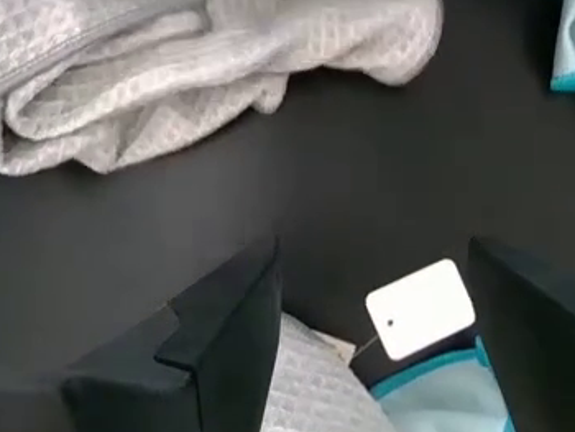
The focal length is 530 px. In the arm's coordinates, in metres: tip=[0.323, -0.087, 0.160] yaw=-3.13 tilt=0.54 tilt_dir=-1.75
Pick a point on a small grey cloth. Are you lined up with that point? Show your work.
Small grey cloth: at (66, 63)
Where the gripper would land: (312, 272)
Error right in the image ≈ -0.105 m
Error up in the image ≈ 0.083 m
Image right, in the arm's axes = (cos(yaw), sin(yaw)) = (cos(-3.13), sin(-3.13)) = (-1.000, -0.012)
Image up, in the arm's axes = (-sin(yaw), cos(yaw)) = (0.012, -1.000)
Move = error right × image right + error up × image up = -0.105 × (-1.000, -0.012) + 0.083 × (0.012, -1.000) = (0.106, -0.082) m
Goal = tip + move = (0.323, -0.087) + (0.106, -0.082) = (0.429, -0.169) m
Length of the move = √(0.106² + (-0.082)²) = 0.134 m
Lined up (within 0.02 m)? 0.134 ≥ 0.02, so no
